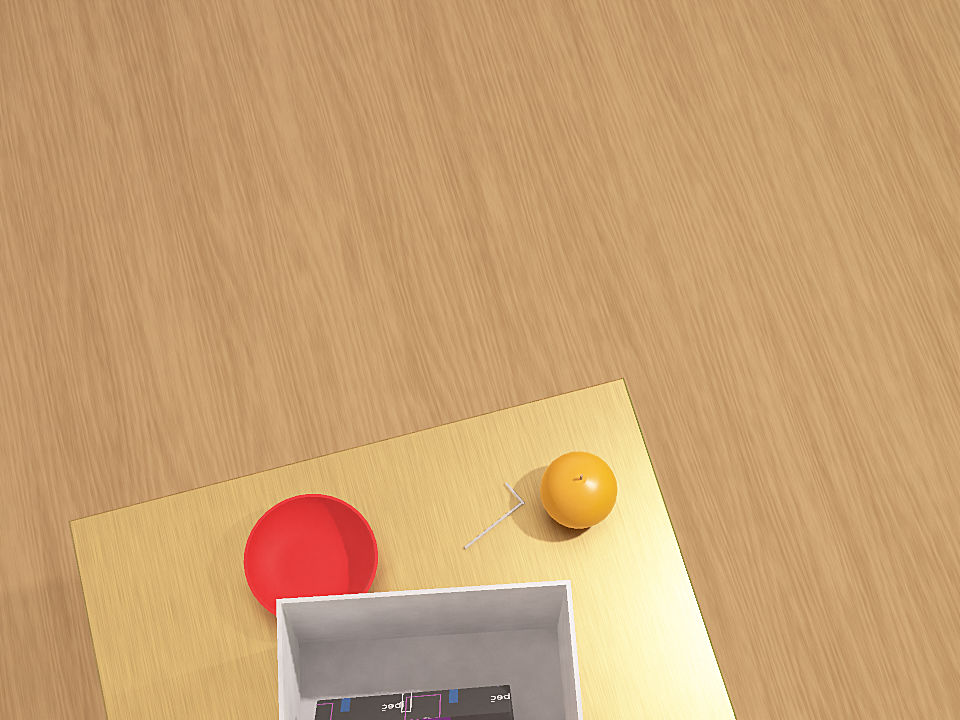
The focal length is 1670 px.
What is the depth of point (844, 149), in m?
2.89
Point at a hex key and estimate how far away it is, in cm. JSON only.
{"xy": [500, 519], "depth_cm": 167.4}
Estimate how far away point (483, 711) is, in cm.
149.3
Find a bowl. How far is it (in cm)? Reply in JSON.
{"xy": [309, 551], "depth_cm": 166.0}
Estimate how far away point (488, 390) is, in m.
2.72
